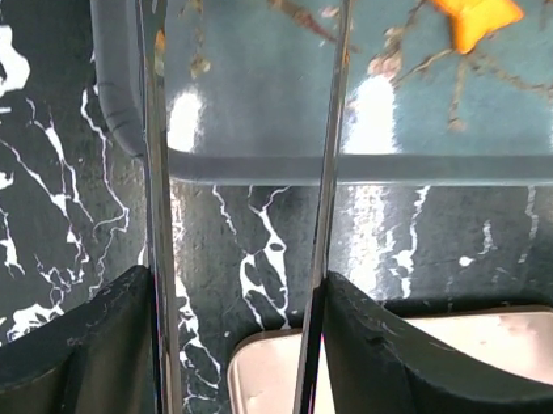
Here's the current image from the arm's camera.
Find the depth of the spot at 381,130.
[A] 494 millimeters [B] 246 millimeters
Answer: B
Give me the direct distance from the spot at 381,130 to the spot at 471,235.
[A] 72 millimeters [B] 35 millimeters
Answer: A
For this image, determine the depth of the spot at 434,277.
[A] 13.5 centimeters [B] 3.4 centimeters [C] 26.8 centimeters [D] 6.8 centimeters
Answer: C
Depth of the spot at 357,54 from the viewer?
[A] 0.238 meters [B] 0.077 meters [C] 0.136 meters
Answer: A
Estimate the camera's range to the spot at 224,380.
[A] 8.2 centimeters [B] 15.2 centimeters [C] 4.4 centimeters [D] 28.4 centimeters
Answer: D
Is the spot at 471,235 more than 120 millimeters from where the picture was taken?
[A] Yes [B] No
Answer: A
